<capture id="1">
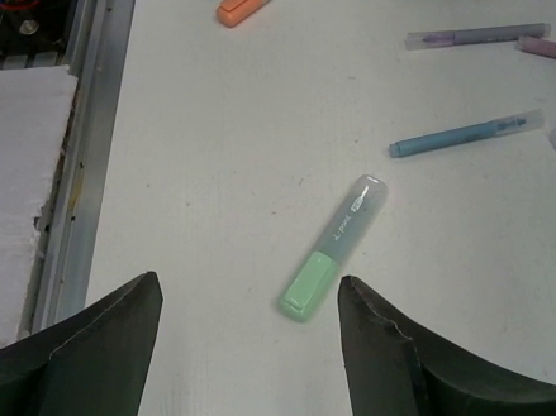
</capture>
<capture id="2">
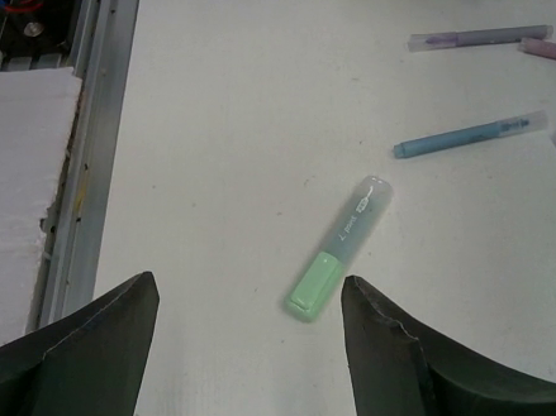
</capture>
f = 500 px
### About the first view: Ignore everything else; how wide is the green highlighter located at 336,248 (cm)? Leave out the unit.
2.4

